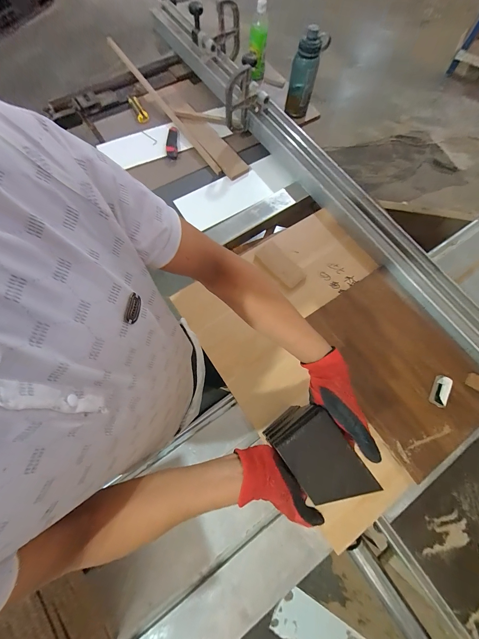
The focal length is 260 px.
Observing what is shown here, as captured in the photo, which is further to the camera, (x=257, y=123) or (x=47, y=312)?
(x=257, y=123)

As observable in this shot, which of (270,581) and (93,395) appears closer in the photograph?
(93,395)

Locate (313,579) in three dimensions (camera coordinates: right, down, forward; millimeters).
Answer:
(331, 1159, 1146)

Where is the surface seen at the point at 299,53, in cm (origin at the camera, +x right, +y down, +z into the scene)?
(19.6, -86.8, 83.9)

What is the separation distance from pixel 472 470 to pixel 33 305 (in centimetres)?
85.6

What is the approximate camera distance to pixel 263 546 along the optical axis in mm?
548

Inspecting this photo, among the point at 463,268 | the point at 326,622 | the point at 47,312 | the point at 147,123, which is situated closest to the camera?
the point at 47,312

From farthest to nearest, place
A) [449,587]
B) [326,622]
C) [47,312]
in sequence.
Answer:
[326,622], [449,587], [47,312]

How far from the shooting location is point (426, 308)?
66.2cm

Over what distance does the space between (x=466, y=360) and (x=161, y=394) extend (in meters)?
0.704

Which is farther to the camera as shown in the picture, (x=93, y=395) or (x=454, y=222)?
(x=454, y=222)

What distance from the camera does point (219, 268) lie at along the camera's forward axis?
1.270ft

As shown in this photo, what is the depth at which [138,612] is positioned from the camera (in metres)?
0.488

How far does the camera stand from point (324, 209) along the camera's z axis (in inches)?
30.08

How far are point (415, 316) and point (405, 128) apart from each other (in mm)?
1922

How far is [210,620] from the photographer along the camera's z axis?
1.584 ft

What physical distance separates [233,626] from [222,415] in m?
0.373

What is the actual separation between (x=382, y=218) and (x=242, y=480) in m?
0.727

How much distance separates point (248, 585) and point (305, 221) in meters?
0.888

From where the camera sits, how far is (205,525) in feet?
1.726

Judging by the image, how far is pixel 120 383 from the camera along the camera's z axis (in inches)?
10.50

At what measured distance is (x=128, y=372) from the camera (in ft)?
0.895

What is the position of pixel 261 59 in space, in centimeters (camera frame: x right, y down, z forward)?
(8.4, -101.4, 100.1)
